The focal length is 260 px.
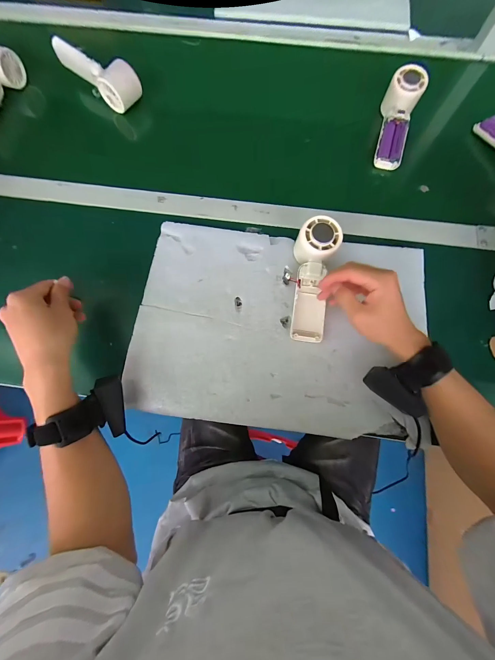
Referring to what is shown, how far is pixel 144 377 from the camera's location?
356 millimetres

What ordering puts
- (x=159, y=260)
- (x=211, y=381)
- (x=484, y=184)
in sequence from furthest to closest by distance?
1. (x=484, y=184)
2. (x=159, y=260)
3. (x=211, y=381)

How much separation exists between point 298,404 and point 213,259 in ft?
0.792

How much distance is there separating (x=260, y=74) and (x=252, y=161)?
0.149 m

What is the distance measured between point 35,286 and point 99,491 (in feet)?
0.806

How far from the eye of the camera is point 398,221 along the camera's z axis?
1.641 feet

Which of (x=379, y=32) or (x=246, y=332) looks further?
(x=379, y=32)

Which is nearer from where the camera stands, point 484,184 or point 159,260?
point 159,260

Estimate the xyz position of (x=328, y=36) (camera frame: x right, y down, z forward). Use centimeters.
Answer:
(16.4, -59.7, 53.7)

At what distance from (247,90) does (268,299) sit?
0.479 m

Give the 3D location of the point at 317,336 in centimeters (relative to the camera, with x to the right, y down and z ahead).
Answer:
(9.4, 0.9, 35.4)

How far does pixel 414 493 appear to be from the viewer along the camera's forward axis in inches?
38.09

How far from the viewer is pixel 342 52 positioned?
19.08 inches

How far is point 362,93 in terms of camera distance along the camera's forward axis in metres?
0.495

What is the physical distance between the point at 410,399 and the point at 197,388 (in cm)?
26.7

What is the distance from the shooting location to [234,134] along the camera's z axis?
57.9 cm

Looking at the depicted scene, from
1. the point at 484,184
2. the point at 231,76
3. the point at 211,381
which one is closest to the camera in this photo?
the point at 211,381

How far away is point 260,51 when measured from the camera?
520mm

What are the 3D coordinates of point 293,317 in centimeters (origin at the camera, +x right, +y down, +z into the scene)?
(6.3, -1.7, 35.8)

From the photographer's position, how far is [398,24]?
0.531 metres

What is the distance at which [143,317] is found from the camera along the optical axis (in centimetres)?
37.5

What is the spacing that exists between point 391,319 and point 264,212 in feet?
0.860
